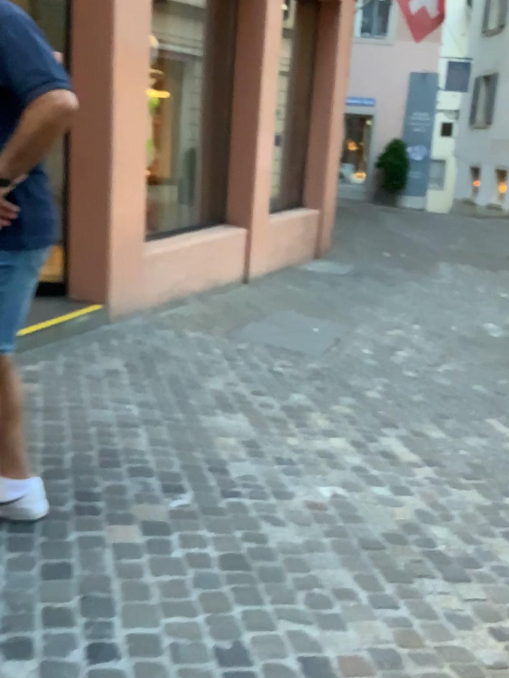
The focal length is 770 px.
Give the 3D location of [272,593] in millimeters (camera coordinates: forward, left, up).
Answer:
(2223, -53, -724)

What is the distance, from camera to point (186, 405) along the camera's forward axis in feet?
12.1

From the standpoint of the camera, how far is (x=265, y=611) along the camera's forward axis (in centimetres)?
213

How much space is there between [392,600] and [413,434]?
163 cm

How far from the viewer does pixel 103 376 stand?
3.92m

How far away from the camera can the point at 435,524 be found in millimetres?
2870

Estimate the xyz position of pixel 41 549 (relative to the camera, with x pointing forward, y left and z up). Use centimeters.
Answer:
(226, 61, -61)

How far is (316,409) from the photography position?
3972 millimetres

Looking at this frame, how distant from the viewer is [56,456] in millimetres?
2921

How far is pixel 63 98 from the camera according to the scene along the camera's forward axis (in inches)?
76.3

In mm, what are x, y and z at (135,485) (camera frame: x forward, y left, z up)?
(2772, 422, -518)

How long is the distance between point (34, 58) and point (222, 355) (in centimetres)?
279

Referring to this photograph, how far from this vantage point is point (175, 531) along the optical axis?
2.47m

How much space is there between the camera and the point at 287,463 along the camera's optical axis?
10.6 ft

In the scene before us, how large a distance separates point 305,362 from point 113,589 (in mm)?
2778
